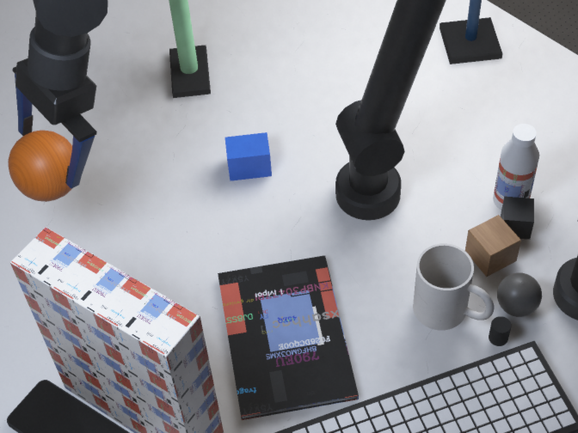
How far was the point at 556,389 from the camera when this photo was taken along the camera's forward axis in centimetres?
130.6

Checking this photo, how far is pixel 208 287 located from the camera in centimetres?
143.7

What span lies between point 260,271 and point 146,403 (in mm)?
298

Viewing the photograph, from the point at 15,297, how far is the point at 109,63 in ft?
1.460

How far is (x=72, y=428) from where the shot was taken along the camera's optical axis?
131.2cm

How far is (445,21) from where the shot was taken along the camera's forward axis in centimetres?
172.6

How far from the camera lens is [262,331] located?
1.380m

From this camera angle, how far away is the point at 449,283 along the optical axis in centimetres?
141.1

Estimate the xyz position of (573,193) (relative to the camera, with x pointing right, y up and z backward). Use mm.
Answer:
(400, 32, -1507)

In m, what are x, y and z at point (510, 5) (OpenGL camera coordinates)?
(0.567, 0.541, -2.746)

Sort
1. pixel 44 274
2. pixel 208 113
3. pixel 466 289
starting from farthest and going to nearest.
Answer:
pixel 208 113, pixel 466 289, pixel 44 274

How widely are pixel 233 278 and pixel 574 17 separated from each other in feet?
5.307

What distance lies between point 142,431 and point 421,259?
40.3cm

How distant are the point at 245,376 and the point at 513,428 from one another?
0.333m

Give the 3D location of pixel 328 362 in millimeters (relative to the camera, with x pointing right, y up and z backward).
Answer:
(50, -183, -1349)

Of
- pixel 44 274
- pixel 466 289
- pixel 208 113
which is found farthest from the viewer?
pixel 208 113

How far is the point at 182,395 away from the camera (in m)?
1.133

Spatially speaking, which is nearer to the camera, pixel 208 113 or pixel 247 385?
pixel 247 385

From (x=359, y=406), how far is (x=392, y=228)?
0.285 m

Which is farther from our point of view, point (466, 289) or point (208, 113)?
point (208, 113)

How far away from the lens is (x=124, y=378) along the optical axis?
1.181 m

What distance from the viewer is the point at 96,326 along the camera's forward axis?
43.78 inches
